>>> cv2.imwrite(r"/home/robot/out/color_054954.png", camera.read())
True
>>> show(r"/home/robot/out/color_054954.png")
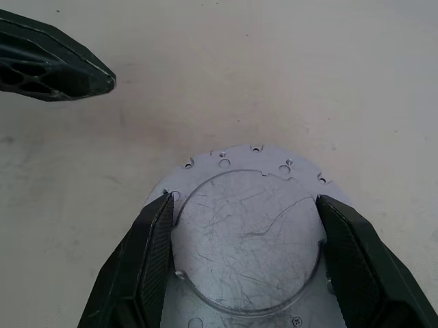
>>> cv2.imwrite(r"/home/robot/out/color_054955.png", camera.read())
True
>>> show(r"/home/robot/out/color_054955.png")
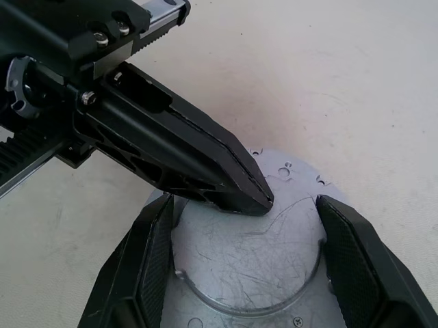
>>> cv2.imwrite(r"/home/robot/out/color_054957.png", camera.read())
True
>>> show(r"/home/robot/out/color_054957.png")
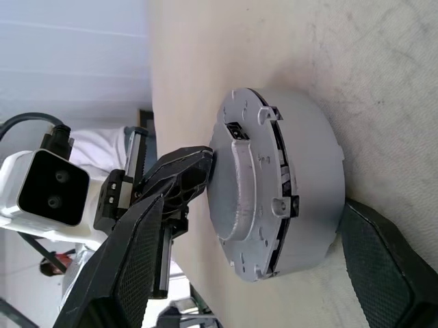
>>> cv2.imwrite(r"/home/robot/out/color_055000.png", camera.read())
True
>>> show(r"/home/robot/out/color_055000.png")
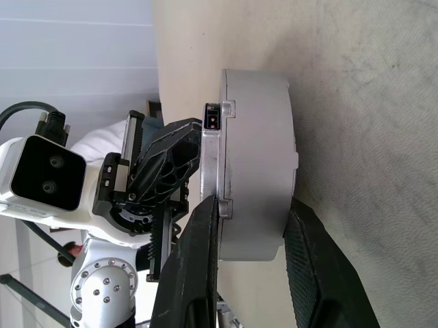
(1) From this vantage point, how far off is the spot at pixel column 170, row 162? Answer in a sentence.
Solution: The distance from the camera to the spot at pixel column 170, row 162 is 132 mm.
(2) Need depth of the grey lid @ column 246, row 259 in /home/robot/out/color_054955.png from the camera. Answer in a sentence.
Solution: Relative to the camera, the grey lid @ column 246, row 259 in /home/robot/out/color_054955.png sits at a depth of 90 mm.
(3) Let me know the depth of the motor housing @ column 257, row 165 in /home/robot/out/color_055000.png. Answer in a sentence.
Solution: The scene depth at the motor housing @ column 257, row 165 in /home/robot/out/color_055000.png is 84 mm.
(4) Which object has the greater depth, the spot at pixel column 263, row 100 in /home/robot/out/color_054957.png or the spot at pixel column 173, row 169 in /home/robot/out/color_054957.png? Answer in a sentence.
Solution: Of the pair the spot at pixel column 263, row 100 in /home/robot/out/color_054957.png and the spot at pixel column 173, row 169 in /home/robot/out/color_054957.png, the one farther out is the spot at pixel column 173, row 169 in /home/robot/out/color_054957.png.
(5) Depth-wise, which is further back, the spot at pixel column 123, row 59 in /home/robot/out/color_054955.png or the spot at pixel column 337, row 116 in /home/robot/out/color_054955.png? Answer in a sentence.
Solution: Given the spot at pixel column 123, row 59 in /home/robot/out/color_054955.png and the spot at pixel column 337, row 116 in /home/robot/out/color_054955.png, the farther one from the lens is the spot at pixel column 337, row 116 in /home/robot/out/color_054955.png.
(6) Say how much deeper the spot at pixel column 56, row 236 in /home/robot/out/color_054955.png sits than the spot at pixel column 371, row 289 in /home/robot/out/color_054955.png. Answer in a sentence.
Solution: Depth-wise, the spot at pixel column 56, row 236 in /home/robot/out/color_054955.png exceeds the spot at pixel column 371, row 289 in /home/robot/out/color_054955.png by 63 mm.
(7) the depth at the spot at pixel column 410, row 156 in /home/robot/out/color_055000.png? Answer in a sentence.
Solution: The spot at pixel column 410, row 156 in /home/robot/out/color_055000.png lies at roughly 71 mm from the camera.
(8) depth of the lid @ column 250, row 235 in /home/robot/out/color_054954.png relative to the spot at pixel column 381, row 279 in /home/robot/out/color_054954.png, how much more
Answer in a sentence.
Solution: The difference in camera distance, the lid @ column 250, row 235 in /home/robot/out/color_054954.png minus the spot at pixel column 381, row 279 in /home/robot/out/color_054954.png, is 29 mm.
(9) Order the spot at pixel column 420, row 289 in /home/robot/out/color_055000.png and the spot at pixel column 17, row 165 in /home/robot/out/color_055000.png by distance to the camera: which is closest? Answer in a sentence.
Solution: For the spot at pixel column 420, row 289 in /home/robot/out/color_055000.png versus the spot at pixel column 17, row 165 in /home/robot/out/color_055000.png, closer to the camera is the spot at pixel column 420, row 289 in /home/robot/out/color_055000.png.
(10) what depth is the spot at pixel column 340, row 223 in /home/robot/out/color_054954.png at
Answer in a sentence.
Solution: As far as I can tell, the spot at pixel column 340, row 223 in /home/robot/out/color_054954.png is 84 mm from the camera.
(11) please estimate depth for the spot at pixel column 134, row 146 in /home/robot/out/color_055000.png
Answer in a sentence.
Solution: The scene depth at the spot at pixel column 134, row 146 in /home/robot/out/color_055000.png is 188 mm.
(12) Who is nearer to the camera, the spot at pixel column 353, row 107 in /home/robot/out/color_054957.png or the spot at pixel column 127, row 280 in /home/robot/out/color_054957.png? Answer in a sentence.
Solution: Out of the spot at pixel column 353, row 107 in /home/robot/out/color_054957.png and the spot at pixel column 127, row 280 in /home/robot/out/color_054957.png, closest to the camera is the spot at pixel column 127, row 280 in /home/robot/out/color_054957.png.
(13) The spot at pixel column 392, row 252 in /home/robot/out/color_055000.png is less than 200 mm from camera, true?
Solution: yep
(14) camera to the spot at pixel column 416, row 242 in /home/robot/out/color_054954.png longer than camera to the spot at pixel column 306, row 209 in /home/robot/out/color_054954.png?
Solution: yep
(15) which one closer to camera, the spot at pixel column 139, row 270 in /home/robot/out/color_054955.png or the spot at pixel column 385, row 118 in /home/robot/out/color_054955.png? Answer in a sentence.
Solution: Of the two, the spot at pixel column 139, row 270 in /home/robot/out/color_054955.png and the spot at pixel column 385, row 118 in /home/robot/out/color_054955.png, the one nearest the camera is the spot at pixel column 139, row 270 in /home/robot/out/color_054955.png.
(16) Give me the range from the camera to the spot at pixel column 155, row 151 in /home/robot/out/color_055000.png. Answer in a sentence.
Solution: From where the picture was taken, the spot at pixel column 155, row 151 in /home/robot/out/color_055000.png is about 133 mm away.
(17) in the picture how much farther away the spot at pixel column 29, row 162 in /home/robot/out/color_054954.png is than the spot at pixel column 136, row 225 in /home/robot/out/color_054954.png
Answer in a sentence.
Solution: The depth of the spot at pixel column 29, row 162 in /home/robot/out/color_054954.png minus the depth of the spot at pixel column 136, row 225 in /home/robot/out/color_054954.png comes out to 66 mm.
